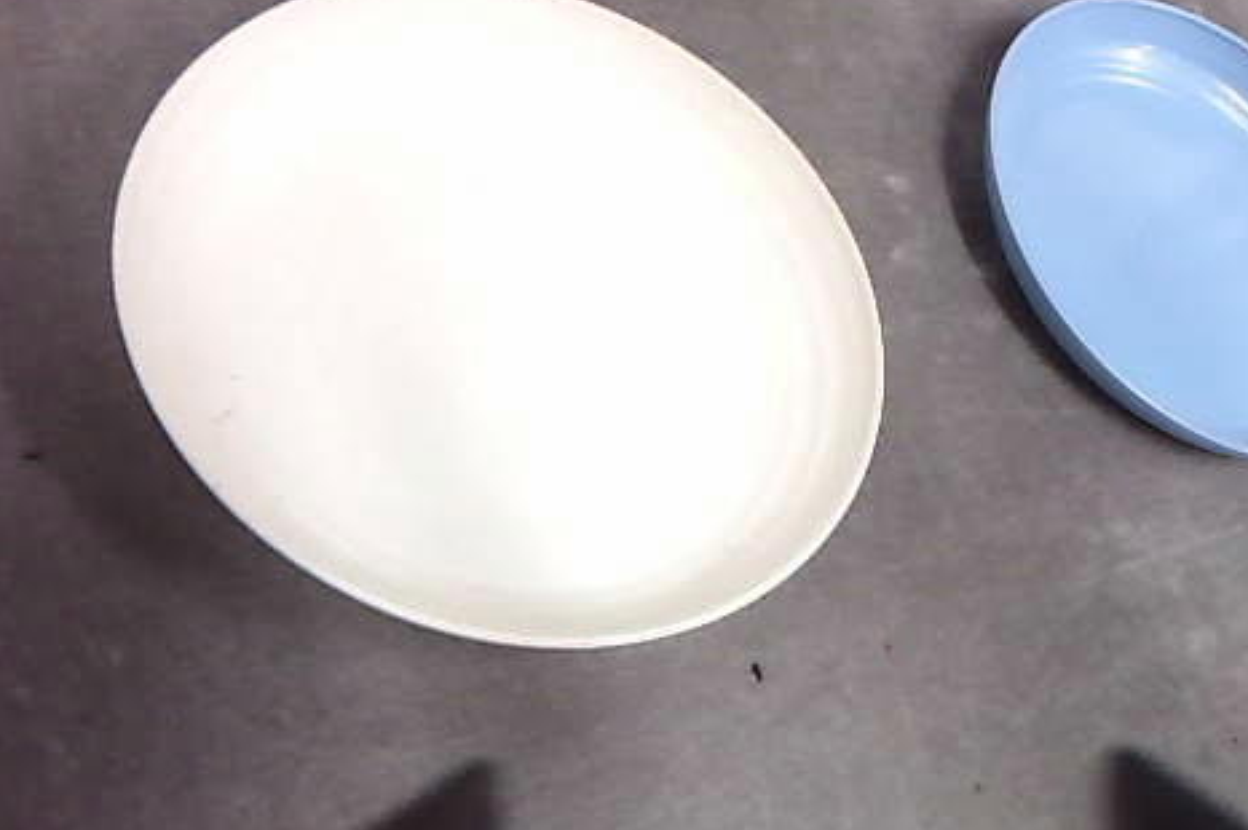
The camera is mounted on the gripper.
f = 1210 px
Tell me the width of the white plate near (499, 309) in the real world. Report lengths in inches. 7.9 inches
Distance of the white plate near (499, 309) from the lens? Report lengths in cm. 34.3 centimeters
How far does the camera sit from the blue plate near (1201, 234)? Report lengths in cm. 48.4 centimeters
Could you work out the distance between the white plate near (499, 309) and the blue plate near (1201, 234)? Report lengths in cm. 28.6 centimeters
